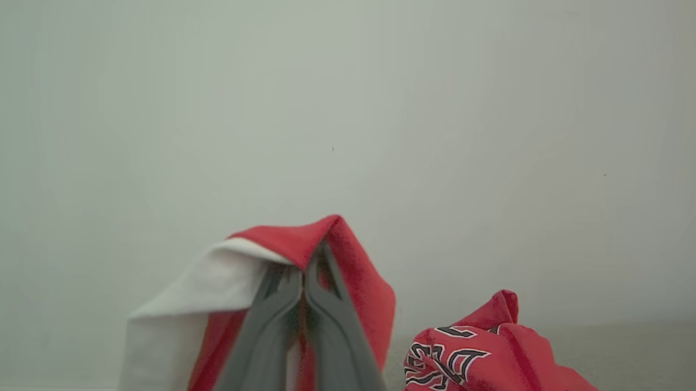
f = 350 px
real distance the lettered garment located at (x=495, y=367) to the point at (x=615, y=387) (inches): 7.4
spatial distance the point at (x=95, y=359) to the point at (x=485, y=375) (inches): 31.4
more remote of the lettered garment located at (x=495, y=367) and the point at (x=283, y=41): point at (x=283, y=41)
lens-to-point at (x=485, y=375) distance (inches): 10.8
the point at (x=551, y=279) camera range (inches): 30.5
greater camera distance (the point at (x=579, y=7), the point at (x=615, y=387)): point at (x=579, y=7)
